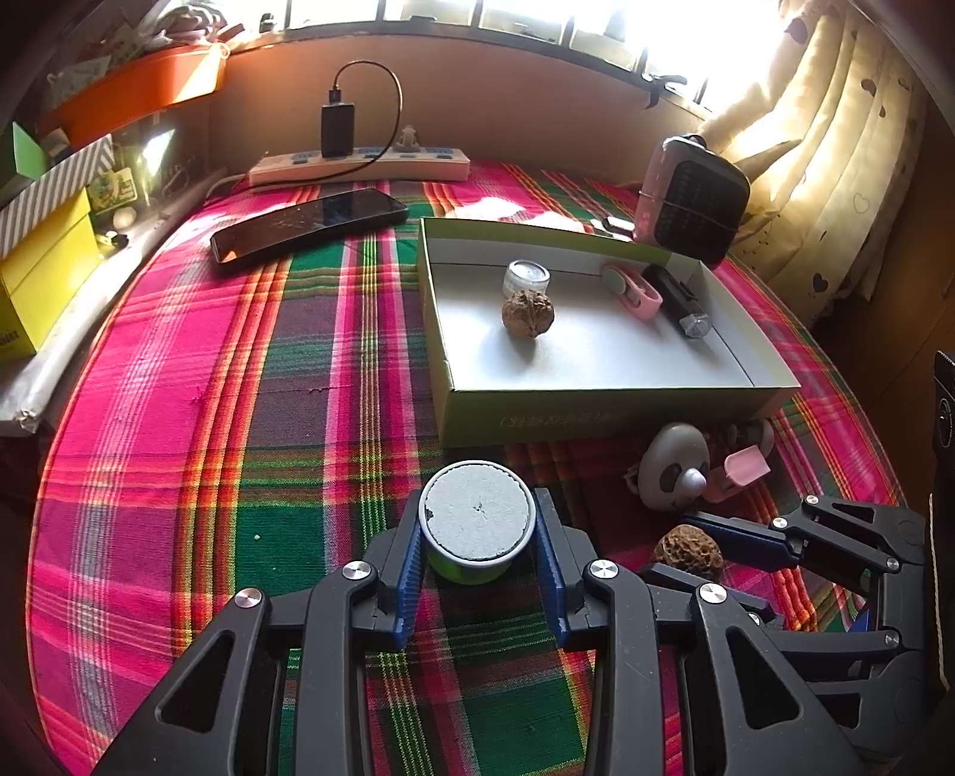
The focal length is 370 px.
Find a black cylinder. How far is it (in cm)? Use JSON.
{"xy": [677, 299], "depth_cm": 23.8}
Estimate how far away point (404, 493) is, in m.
0.137
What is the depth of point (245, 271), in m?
0.206
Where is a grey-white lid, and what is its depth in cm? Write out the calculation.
Location: (475, 522)
Edges: (426, 517), (528, 506)
Size in the image = sqrt((528 - 426)**2 + (517 - 506)**2) = 103 px
True size ~ 3.0 cm
Depth = focal length * true size / size in the image = 370 * 3.0 / 103 = 10.8 cm
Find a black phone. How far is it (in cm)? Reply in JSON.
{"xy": [310, 228], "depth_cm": 23.1}
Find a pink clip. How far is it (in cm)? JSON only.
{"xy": [631, 290], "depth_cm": 24.1}
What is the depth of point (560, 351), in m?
0.200
